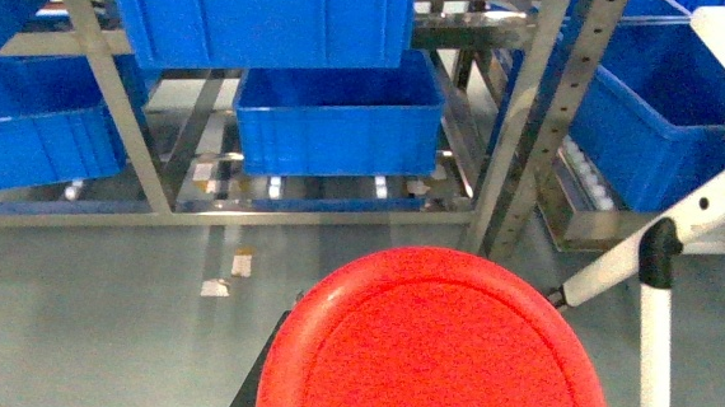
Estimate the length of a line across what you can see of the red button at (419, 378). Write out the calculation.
Real size ~ 4.1 cm
Edge pixels: (261, 378), (597, 378)
Size in pixels = 597 - 261 = 336 px
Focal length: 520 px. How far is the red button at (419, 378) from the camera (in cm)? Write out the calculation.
Depth = focal length * real size / size in pixels = 520 * 4.1 / 336 = 6.3 cm
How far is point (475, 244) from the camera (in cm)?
112.2
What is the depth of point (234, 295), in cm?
123.9
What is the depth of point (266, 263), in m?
1.301
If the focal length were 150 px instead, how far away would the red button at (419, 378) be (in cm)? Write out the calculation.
Depth = focal length * real size / size in pixels = 150 * 4.1 / 336 = 1.8 cm
